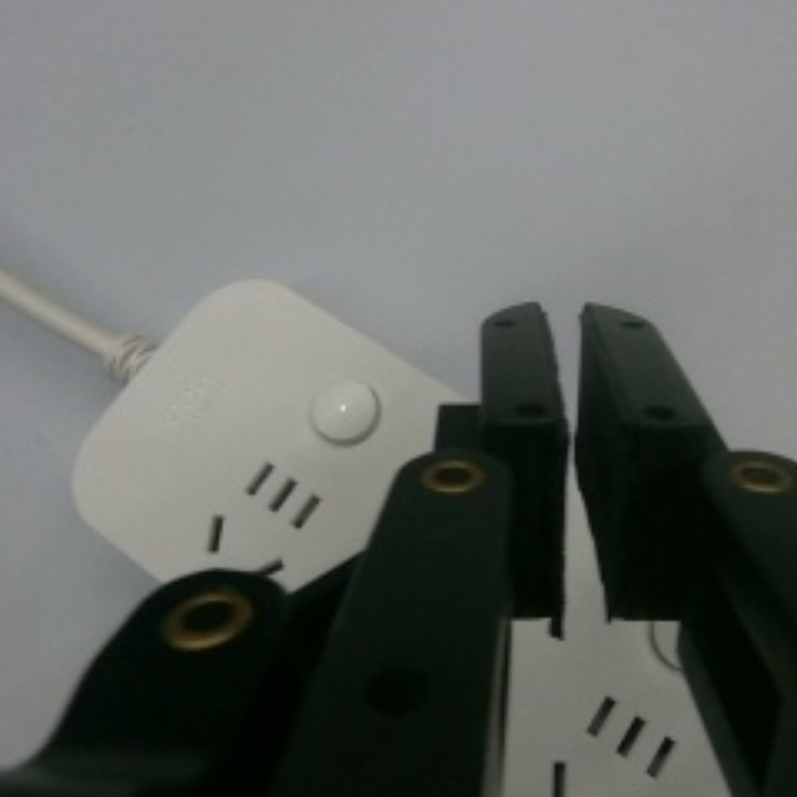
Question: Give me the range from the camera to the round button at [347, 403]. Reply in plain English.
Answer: It's roughly 6.2 in from the lens.

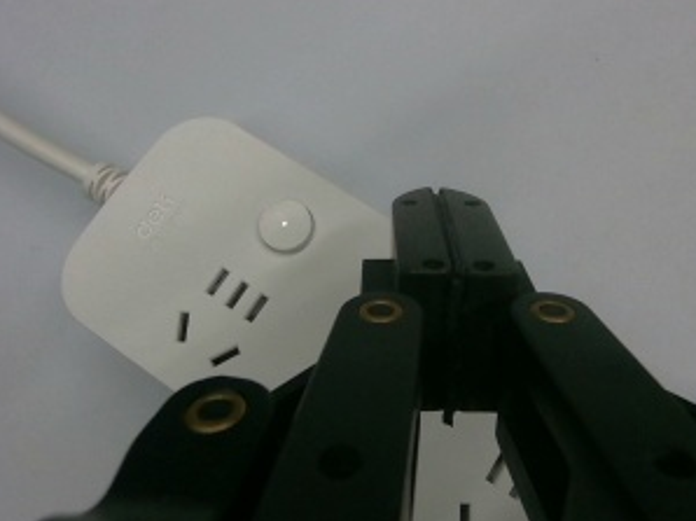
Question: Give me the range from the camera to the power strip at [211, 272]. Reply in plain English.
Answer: It's roughly 5.3 in from the lens.

